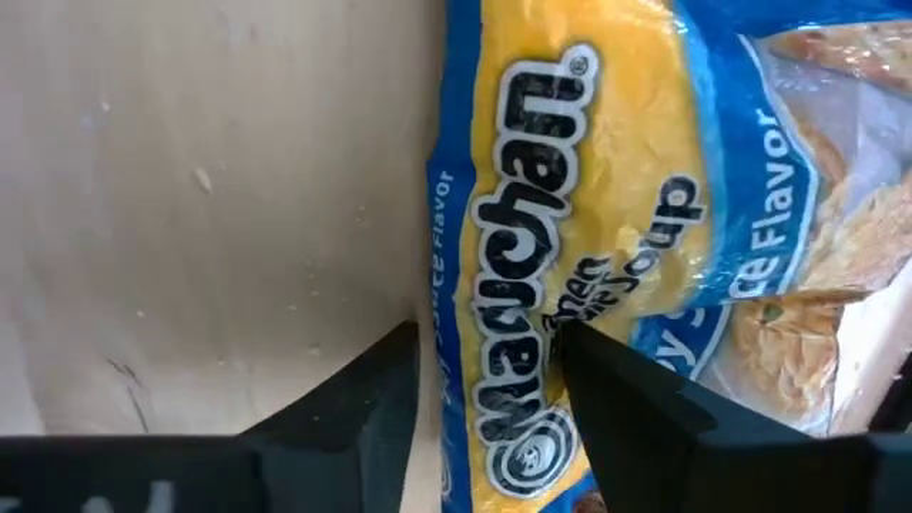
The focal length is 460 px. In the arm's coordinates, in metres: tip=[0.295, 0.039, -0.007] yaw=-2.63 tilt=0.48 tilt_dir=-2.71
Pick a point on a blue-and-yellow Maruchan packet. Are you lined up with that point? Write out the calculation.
Blue-and-yellow Maruchan packet: at (599, 214)
Where the gripper would land: (498, 337)
Offset right in the picture ≈ 0.006 m
Offset up in the picture ≈ 0.035 m
Picture right, in the arm's axes = (cos(yaw), sin(yaw)) = (cos(-2.63), sin(-2.63)) = (-0.872, -0.490)
Picture up, in the arm's axes = (-sin(yaw), cos(yaw)) = (0.490, -0.872)
Move = offset right * picture right + offset up * picture up = 0.006 * (-0.872, -0.490) + 0.035 * (0.490, -0.872) = (0.012, -0.033) m
Goal = tip + move = (0.295, 0.039) + (0.012, -0.033) = (0.307, 0.006) m
Length of the move = sqrt(0.012^2 + (-0.033)^2) = 0.035 m
Lined up (within 0.02 m)? 0.035 >= 0.02, so no
